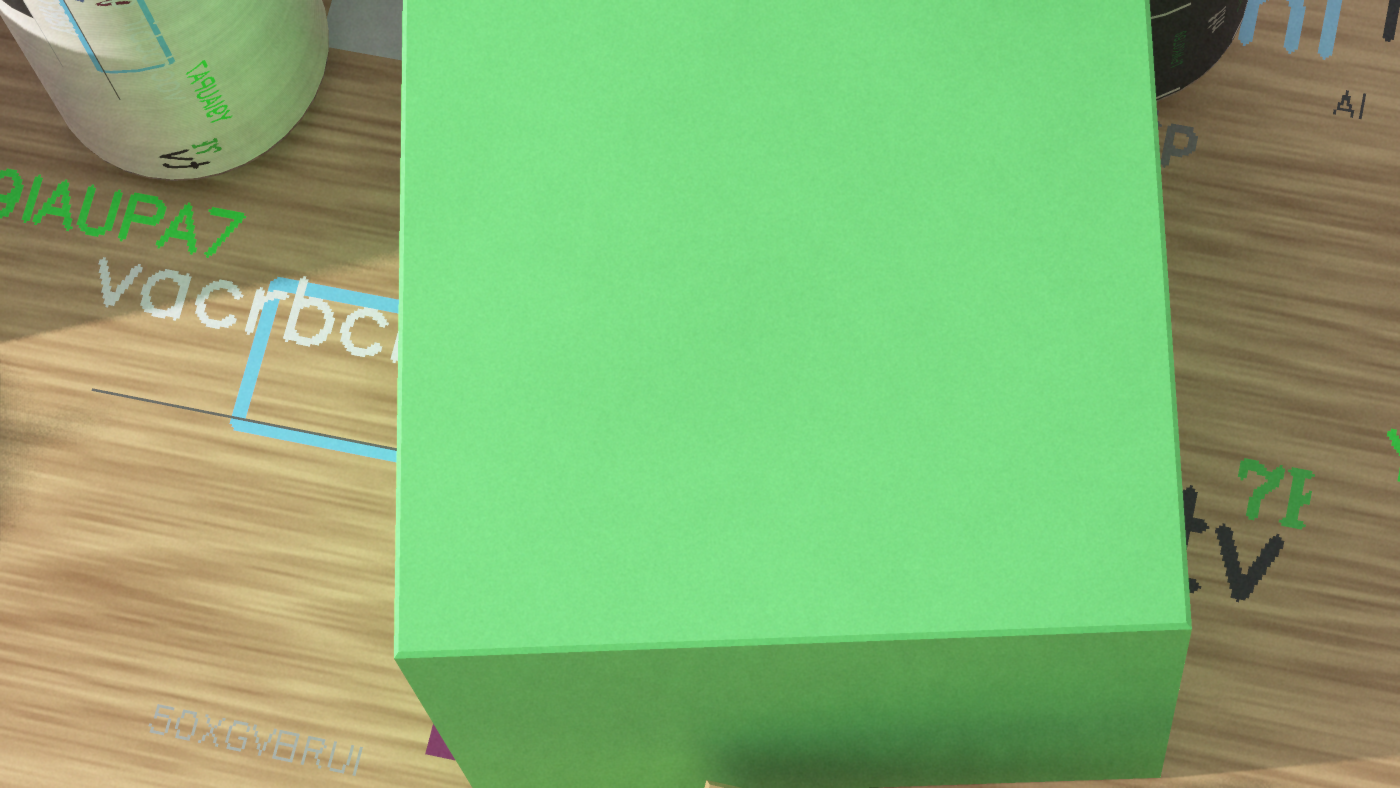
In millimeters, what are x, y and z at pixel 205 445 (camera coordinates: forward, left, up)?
(621, 89, -9)

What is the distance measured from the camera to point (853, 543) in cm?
50.7

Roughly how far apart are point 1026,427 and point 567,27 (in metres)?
0.097

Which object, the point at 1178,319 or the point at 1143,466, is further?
the point at 1178,319

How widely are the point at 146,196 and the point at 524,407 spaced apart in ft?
0.486

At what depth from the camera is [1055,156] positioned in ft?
1.722

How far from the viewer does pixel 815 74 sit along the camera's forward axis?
533mm

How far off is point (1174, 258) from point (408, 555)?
175 mm

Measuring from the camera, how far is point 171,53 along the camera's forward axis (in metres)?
0.587

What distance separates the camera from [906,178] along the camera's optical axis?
0.526m

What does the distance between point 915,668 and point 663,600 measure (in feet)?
0.134

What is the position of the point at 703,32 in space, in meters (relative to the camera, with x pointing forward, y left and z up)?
(0.537, -0.001, 0.056)

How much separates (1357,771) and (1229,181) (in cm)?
11.1

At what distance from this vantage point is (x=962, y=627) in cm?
50.1

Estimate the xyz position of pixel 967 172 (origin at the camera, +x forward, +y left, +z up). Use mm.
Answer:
(525, -41, 34)

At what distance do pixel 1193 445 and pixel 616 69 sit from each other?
13.7cm

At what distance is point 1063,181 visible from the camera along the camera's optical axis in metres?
0.523

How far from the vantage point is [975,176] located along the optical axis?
525 millimetres

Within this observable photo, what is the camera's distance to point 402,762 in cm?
59.9
